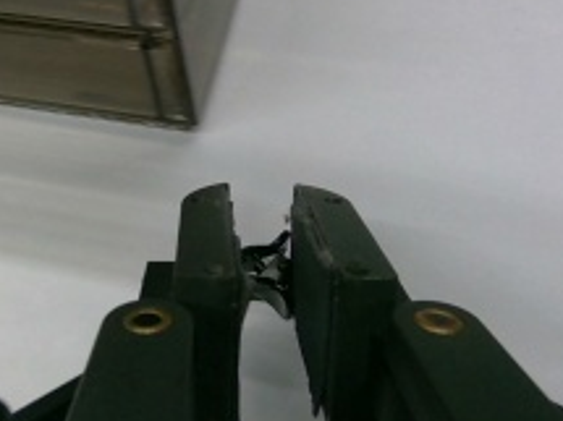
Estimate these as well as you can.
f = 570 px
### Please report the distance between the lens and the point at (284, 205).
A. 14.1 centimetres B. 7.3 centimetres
A.

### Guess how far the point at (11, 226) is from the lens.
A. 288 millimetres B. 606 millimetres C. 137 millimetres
C.

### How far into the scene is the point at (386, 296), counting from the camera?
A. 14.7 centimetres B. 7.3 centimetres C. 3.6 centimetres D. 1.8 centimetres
B.

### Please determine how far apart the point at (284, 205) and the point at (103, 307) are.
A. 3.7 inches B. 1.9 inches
B.

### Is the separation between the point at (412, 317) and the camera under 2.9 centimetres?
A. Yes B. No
B.

